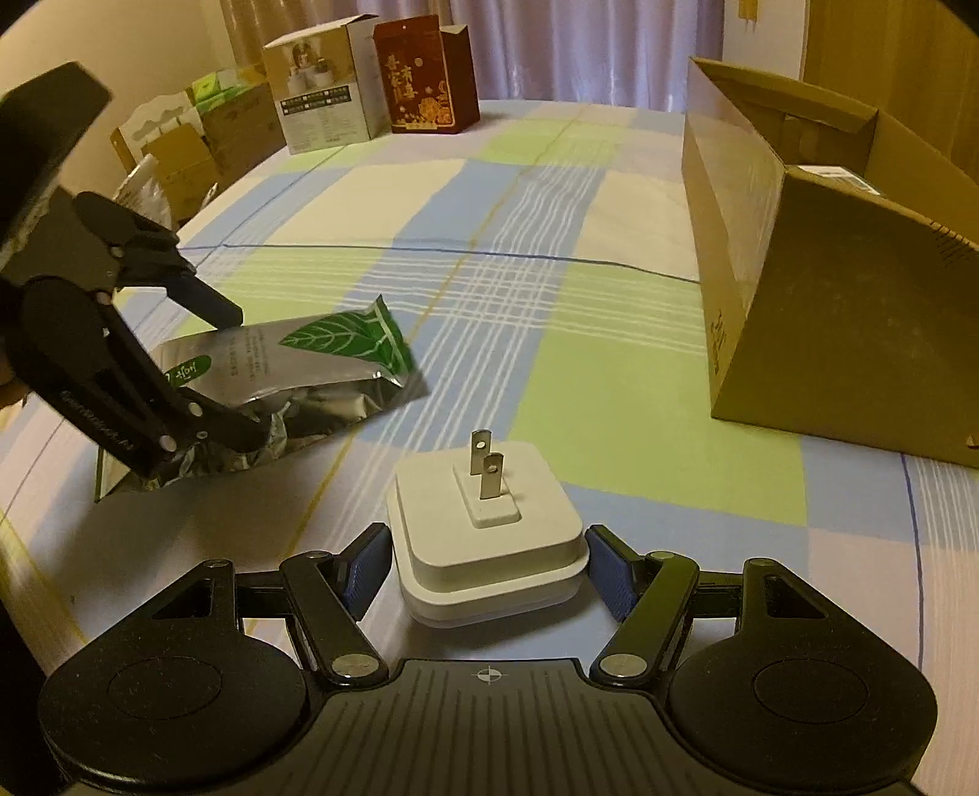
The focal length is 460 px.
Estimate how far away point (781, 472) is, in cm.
18.4
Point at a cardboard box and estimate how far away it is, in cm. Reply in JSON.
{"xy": [324, 73], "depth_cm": 43.5}
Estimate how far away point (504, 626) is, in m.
0.16
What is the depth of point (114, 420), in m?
0.12
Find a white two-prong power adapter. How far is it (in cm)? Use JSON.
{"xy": [487, 531], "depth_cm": 12.2}
